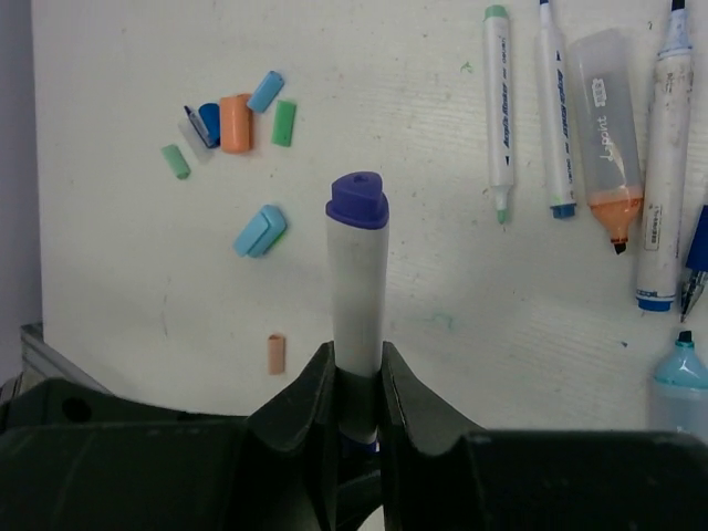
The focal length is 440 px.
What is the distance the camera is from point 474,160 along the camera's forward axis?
0.246m

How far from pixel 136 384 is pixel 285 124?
1.109 feet

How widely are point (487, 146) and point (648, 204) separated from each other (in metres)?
0.085

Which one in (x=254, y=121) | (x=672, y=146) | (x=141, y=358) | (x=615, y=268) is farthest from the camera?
(x=141, y=358)

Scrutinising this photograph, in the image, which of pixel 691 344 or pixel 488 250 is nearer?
pixel 691 344

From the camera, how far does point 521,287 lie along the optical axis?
0.794 feet

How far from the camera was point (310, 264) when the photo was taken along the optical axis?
319mm

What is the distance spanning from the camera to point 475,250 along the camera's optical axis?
253 millimetres

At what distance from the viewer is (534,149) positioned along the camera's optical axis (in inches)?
8.98

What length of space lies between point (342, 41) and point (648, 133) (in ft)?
0.613

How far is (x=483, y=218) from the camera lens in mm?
248

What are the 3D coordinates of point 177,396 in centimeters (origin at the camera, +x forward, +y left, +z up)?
(43.2, 18.5, -12.4)

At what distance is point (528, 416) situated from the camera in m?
0.250

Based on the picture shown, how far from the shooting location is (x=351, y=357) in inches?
4.27

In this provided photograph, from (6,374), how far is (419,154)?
2.181ft

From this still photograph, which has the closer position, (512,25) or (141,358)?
(512,25)

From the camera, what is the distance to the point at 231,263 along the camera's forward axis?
1.188ft

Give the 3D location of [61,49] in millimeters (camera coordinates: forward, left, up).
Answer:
(457, 320, 237)

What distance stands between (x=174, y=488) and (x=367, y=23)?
0.958 feet

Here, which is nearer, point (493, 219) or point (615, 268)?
point (615, 268)

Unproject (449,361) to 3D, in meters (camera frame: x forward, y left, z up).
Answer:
(0.271, -0.054, -0.055)

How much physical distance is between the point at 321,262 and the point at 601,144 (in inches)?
7.39

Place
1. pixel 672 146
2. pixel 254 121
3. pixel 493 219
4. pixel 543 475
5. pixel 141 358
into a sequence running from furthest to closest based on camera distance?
pixel 141 358
pixel 254 121
pixel 493 219
pixel 672 146
pixel 543 475
